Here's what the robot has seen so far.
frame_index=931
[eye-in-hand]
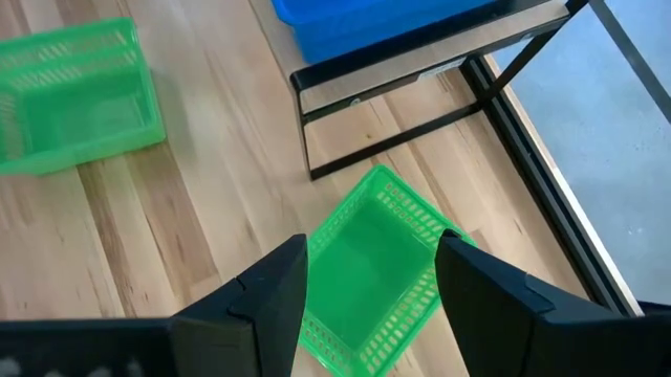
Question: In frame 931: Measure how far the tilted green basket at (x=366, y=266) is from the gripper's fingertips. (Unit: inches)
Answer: 9.0

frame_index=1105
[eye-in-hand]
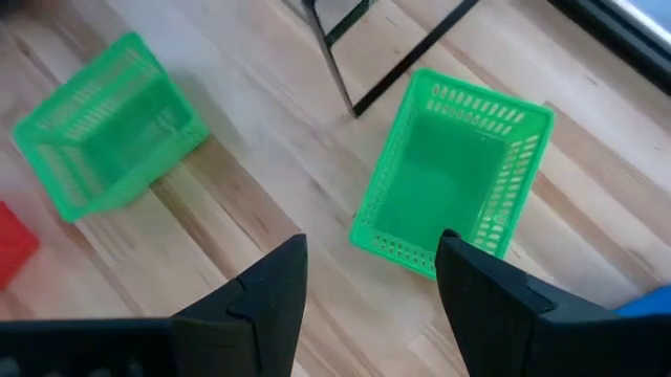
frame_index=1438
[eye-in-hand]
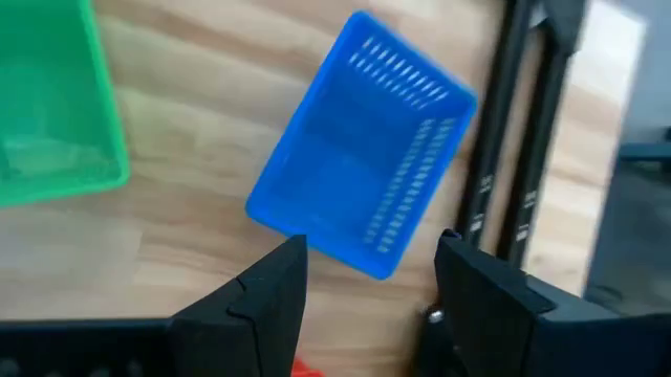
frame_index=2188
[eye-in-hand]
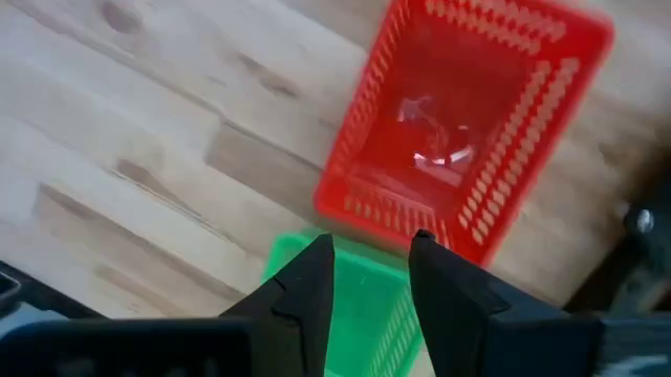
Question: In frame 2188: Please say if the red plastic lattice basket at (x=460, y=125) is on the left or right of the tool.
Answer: right

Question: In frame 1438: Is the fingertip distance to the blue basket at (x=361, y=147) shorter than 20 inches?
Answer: Yes.

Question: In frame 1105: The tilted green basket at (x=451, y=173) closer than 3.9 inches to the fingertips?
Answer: No.

